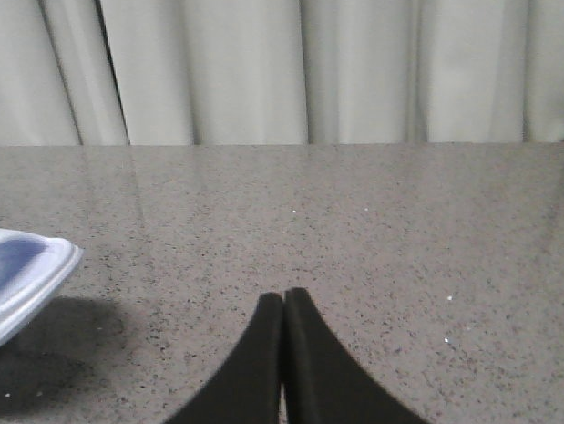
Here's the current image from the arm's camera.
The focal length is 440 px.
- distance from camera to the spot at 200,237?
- About 41.7 centimetres
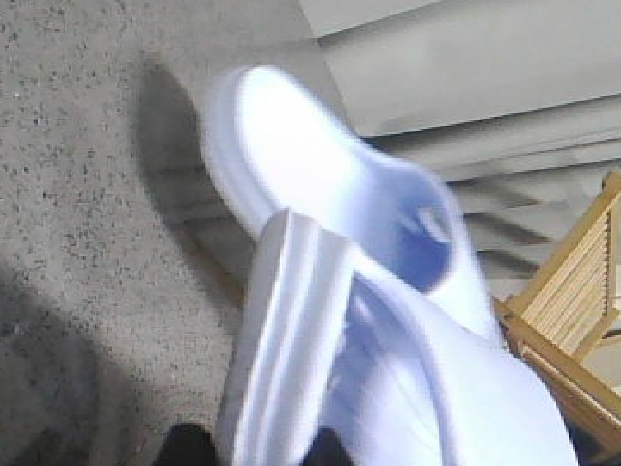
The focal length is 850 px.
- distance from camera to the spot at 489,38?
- About 82.0 centimetres
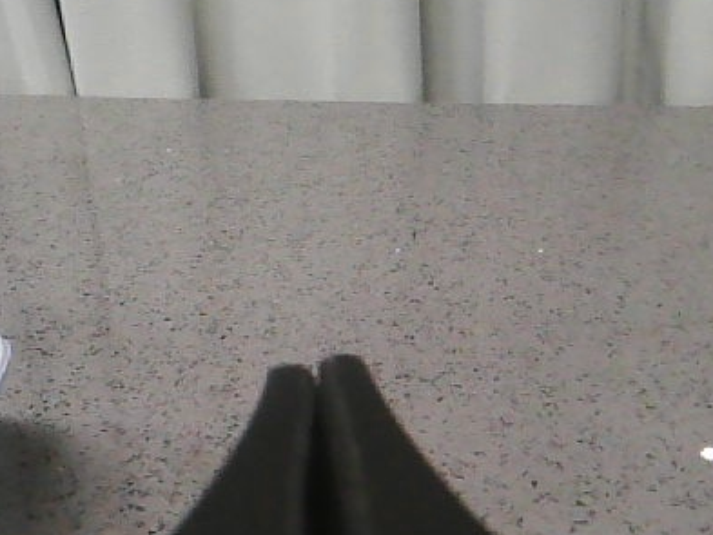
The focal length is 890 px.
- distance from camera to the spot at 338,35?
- About 61.0 centimetres
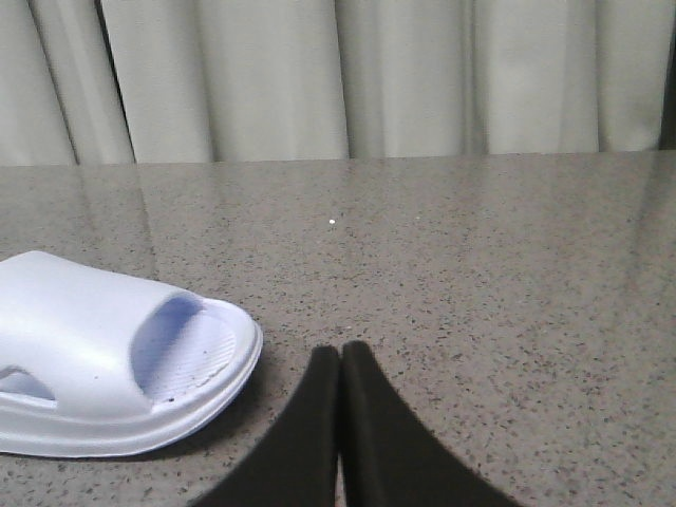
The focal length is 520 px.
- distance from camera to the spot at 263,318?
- About 30.3 centimetres
